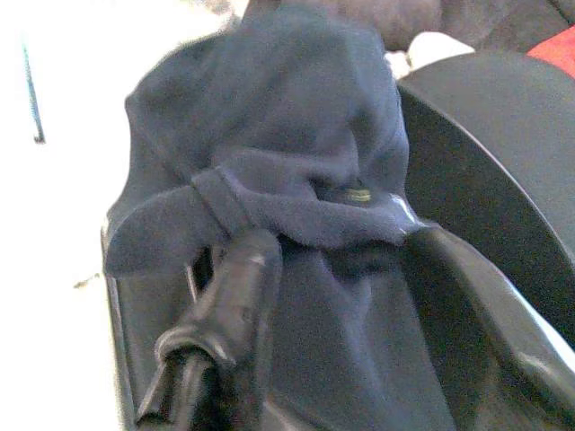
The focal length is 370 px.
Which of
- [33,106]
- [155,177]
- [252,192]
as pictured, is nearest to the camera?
[252,192]

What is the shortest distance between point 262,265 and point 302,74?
78 mm

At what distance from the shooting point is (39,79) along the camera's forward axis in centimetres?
92.3

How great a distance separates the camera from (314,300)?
11.4cm

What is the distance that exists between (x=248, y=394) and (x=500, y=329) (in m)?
0.044

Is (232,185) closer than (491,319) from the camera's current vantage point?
No

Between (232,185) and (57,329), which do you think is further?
(57,329)

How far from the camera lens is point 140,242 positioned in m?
0.118

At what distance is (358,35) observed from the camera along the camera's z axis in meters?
0.132

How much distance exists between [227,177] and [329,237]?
0.038m

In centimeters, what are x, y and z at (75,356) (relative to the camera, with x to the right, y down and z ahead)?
(-39.5, 27.0, 67.2)

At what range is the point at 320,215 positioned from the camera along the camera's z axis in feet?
0.377

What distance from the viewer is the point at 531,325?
2.38 inches

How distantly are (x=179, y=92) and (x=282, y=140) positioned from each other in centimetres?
5.4

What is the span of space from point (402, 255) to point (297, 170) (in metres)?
0.043

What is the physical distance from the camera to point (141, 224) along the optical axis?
11.8 cm

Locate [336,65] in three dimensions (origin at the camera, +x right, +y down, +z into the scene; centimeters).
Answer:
(1.8, -5.2, 12.7)

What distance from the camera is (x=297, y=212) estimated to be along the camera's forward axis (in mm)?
114

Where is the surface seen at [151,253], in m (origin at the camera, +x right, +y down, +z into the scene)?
(-0.044, 0.014, 0.117)

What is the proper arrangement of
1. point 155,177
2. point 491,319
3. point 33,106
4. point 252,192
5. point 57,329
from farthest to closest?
point 33,106 → point 57,329 → point 155,177 → point 252,192 → point 491,319

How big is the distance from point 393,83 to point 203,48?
8.0cm

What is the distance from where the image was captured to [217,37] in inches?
5.86
